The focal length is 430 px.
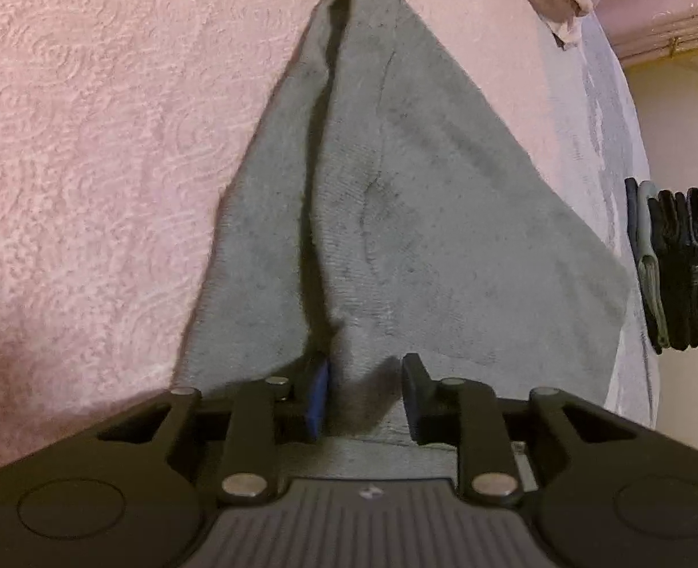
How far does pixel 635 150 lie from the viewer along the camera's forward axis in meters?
0.877

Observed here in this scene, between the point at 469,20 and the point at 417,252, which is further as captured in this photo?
the point at 469,20

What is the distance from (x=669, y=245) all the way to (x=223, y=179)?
834mm

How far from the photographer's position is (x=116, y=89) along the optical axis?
0.352 ft

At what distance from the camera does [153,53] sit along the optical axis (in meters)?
0.115

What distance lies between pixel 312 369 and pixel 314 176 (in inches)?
2.96

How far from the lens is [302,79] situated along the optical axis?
159 mm

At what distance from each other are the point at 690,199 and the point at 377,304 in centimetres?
87.0

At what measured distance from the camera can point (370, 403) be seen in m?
0.152

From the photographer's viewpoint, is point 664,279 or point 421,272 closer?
point 421,272

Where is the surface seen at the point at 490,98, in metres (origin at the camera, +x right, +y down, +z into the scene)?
(0.104, -0.136, 0.283)

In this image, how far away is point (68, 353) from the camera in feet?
0.310

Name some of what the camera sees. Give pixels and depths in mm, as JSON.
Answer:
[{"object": "grey-green towel", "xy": [427, 193], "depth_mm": 198}, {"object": "pink textured bedspread", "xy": [66, 124], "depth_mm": 95}]

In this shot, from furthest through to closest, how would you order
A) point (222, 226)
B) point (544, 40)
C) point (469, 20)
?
1. point (544, 40)
2. point (469, 20)
3. point (222, 226)

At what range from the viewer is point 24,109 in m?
0.085

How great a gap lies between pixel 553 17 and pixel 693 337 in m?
0.703

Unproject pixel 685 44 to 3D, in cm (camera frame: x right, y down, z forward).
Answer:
(146.6, -103.2, 121.2)

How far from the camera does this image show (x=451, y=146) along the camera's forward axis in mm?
220
